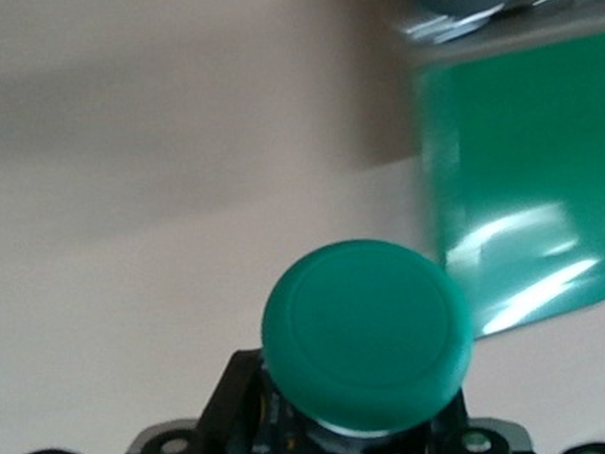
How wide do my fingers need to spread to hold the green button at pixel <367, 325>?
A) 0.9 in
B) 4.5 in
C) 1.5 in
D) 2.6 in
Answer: C)
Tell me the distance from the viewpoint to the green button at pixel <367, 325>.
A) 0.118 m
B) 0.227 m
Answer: A)
